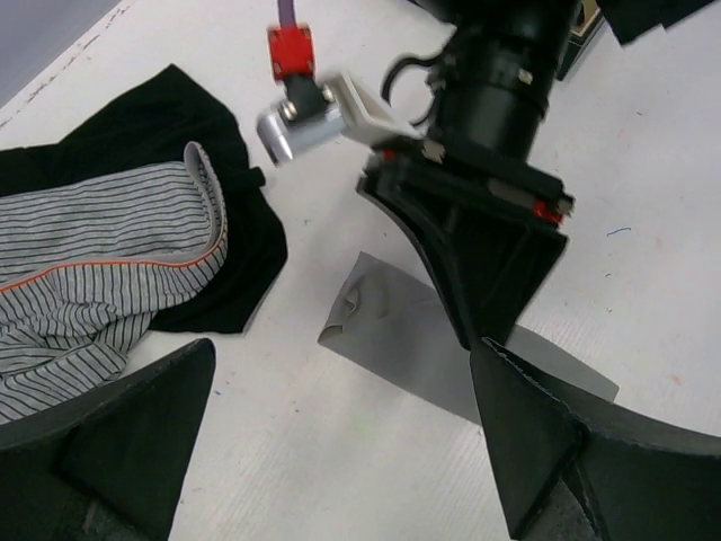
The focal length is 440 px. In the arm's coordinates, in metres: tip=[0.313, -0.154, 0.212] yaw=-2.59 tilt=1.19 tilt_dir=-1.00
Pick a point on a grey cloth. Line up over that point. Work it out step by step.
Grey cloth: at (389, 326)
Going straight down, the gripper lands at: (360, 396)
Error right in the image ≈ 0.023 m
Error up in the image ≈ 0.055 m
Image right, in the arm's axes = (cos(yaw), sin(yaw)) = (cos(-2.59), sin(-2.59)) = (-0.852, -0.524)
Image up, in the arm's axes = (-sin(yaw), cos(yaw)) = (0.524, -0.852)
Move = error right * image right + error up * image up = 0.023 * (-0.852, -0.524) + 0.055 * (0.524, -0.852) = (0.009, -0.059) m
New position = tip + move = (0.313, -0.154) + (0.009, -0.059) = (0.322, -0.213) m
Length of the move = sqrt(0.009^2 + (-0.059)^2) = 0.060 m
Lined up before moving (within 0.02 m)? 0.060 >= 0.02, so no
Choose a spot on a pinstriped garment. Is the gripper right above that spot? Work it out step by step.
Pinstriped garment: at (108, 250)
Going straight down, the gripper lands at: (360, 396)
Error right in the image ≈ -0.206 m
Error up in the image ≈ 0.112 m
Image right, in the arm's axes = (cos(yaw), sin(yaw)) = (cos(-2.59), sin(-2.59)) = (-0.852, -0.524)
Image up, in the arm's axes = (-sin(yaw), cos(yaw)) = (0.524, -0.852)
Move = error right * image right + error up * image up = -0.206 * (-0.852, -0.524) + 0.112 * (0.524, -0.852) = (0.234, 0.013) m
New position = tip + move = (0.313, -0.154) + (0.234, 0.013) = (0.547, -0.141) m
Length of the move = sqrt(0.234^2 + 0.013^2) = 0.234 m
Lined up (within 0.02 m)? 0.234 >= 0.02, so no
